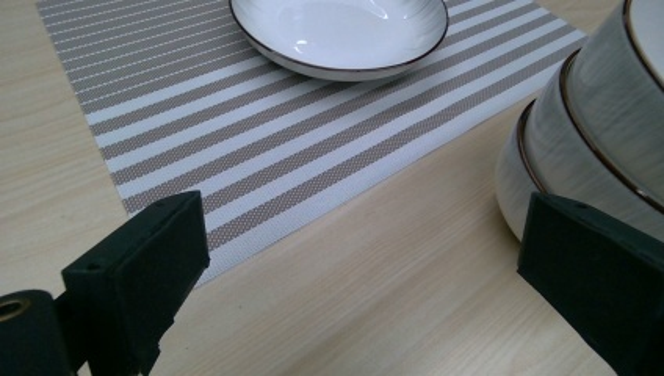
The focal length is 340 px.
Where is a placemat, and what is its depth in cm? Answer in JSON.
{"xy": [213, 122], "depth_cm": 23.9}
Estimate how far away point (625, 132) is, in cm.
12.1
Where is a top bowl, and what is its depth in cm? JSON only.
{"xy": [335, 39], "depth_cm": 29.3}
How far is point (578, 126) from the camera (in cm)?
13.9
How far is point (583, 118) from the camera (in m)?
0.14
